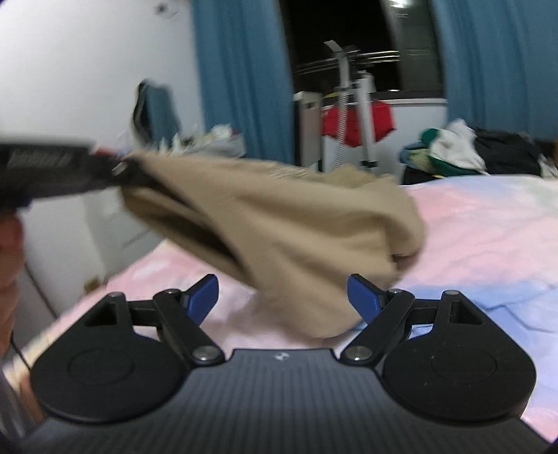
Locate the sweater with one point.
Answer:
[279, 224]

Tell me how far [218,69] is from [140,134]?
87.6cm

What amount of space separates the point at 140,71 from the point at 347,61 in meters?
1.380

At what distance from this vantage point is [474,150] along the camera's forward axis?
0.945m

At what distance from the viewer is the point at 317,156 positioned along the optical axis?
1.321 m

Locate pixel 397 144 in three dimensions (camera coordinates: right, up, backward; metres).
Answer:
(0.753, 0.492, -1.551)

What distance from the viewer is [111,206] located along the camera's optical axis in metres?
1.033

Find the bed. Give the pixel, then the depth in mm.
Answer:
(488, 238), 317 mm

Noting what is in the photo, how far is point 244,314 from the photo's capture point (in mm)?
282

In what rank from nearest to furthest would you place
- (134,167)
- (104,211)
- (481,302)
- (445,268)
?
(134,167) < (481,302) < (445,268) < (104,211)

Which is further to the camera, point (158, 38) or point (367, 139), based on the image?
point (158, 38)

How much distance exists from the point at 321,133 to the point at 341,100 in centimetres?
25.5

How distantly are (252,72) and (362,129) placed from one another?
45.30 inches

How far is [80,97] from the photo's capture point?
1.031m

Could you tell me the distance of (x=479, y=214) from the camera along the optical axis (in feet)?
1.247

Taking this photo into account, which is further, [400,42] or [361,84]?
[400,42]

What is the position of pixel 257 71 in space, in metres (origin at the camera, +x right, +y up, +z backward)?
(-0.198, 1.124, -1.737)

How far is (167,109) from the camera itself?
66.76 inches

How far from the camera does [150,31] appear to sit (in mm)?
1361
